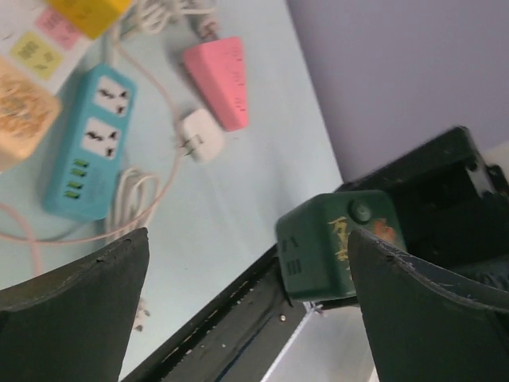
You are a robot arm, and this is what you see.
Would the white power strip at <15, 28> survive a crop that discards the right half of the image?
yes
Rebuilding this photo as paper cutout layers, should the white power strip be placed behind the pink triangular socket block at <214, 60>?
no
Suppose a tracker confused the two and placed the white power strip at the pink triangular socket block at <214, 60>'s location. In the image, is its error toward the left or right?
right
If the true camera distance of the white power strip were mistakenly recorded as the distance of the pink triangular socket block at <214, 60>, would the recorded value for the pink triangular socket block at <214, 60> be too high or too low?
too low
